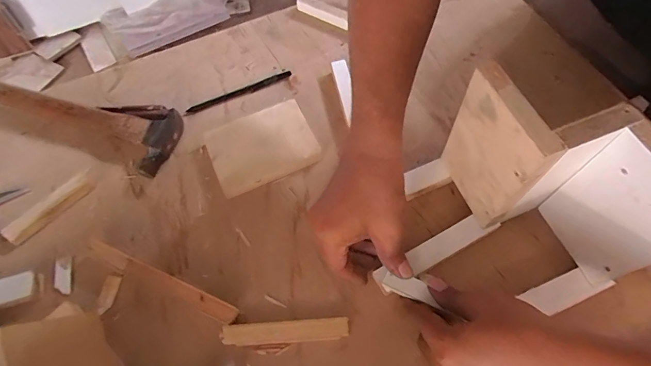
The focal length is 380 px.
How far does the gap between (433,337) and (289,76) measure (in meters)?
0.38

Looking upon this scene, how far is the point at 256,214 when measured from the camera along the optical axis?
448 millimetres

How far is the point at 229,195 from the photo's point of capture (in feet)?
1.46

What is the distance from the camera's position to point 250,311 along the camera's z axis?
39.2 cm

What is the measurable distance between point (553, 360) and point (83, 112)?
55.8 cm

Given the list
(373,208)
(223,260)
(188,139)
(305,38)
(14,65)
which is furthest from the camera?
(14,65)

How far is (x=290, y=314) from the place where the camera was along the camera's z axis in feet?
1.25

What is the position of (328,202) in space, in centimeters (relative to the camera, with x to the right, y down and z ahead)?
(0.3, 1.8, 34.7)

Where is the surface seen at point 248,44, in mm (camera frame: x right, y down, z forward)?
(-116, -208, 571)

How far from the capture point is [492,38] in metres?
0.54

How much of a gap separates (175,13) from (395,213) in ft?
4.76

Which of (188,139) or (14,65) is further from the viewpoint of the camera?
(14,65)

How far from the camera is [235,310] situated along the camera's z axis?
0.38 m

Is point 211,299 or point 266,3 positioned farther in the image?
point 266,3

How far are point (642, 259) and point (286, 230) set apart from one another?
329mm

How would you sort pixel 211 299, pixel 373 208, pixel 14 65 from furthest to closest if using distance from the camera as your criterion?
pixel 14 65 → pixel 211 299 → pixel 373 208

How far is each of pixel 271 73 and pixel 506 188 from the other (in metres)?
0.35

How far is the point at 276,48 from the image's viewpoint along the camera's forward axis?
56.0 centimetres

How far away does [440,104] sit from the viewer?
508mm

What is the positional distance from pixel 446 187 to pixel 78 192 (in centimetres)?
43.4

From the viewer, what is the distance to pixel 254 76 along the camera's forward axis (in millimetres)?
536

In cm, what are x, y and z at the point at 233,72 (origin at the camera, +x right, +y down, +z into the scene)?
(-13.0, -15.7, 53.9)

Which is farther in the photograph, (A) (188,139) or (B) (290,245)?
(A) (188,139)
